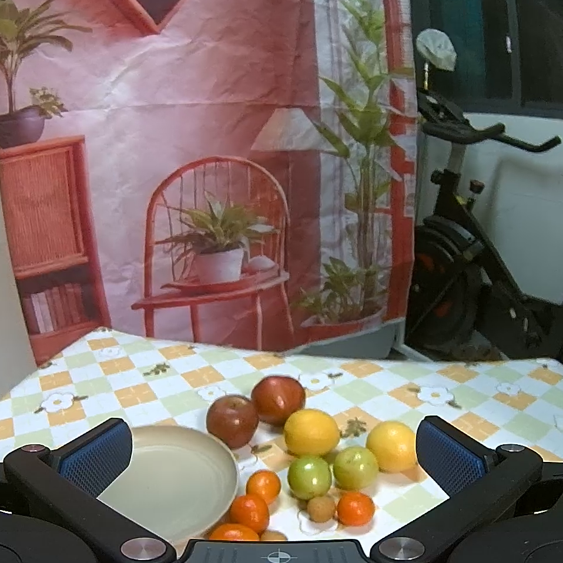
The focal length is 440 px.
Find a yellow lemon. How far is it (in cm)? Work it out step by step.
Location: (311, 433)
Edges: (284, 432), (339, 432)
Size in the image = 339 - 284 = 55 px
Actual size ≈ 6.1 cm
Depth = focal length × actual size / size in the image = 440 × 6.1 / 55 = 48.8 cm
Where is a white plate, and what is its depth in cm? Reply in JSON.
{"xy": [177, 486], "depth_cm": 44.2}
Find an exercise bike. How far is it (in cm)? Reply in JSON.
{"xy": [465, 290], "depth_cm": 141.8}
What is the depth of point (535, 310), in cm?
112.6
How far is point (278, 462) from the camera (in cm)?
48.7
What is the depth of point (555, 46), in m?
1.18
